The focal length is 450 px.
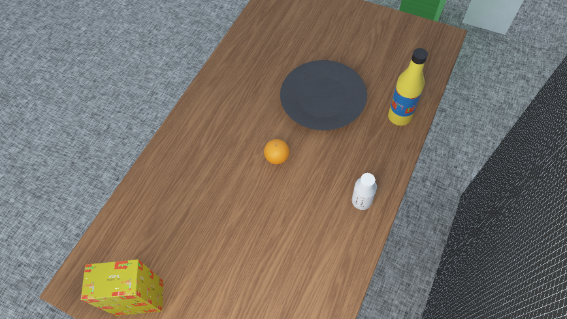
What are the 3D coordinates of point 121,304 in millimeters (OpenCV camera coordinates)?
(-307, 273, 843)

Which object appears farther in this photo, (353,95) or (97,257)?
(353,95)

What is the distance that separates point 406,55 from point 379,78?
11.4 cm

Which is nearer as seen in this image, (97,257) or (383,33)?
(97,257)

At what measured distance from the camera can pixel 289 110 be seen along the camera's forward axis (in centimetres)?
114.2

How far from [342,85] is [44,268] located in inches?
61.46

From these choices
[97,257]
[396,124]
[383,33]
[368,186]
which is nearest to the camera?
[368,186]

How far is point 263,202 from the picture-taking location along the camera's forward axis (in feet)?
3.414

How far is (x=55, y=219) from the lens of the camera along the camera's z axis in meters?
2.041

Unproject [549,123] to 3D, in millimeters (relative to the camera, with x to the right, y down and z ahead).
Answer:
(655, -88, 1102)

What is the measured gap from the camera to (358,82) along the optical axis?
1175 mm

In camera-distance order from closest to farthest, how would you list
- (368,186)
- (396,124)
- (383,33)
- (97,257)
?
(368,186) → (97,257) → (396,124) → (383,33)

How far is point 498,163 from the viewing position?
151.3 centimetres

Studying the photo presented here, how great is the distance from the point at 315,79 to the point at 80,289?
0.760 m

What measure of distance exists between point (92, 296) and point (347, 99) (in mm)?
745

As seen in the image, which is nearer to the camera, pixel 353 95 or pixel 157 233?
pixel 157 233

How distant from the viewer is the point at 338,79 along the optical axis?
1.194 m

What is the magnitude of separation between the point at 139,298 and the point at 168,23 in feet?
6.917

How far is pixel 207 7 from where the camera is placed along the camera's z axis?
264.9cm

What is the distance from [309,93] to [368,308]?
1026 millimetres

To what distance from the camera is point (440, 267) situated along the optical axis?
1.800m

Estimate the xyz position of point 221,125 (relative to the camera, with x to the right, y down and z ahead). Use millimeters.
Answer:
(-158, -87, 1147)

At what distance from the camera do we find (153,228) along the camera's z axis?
1.022 m
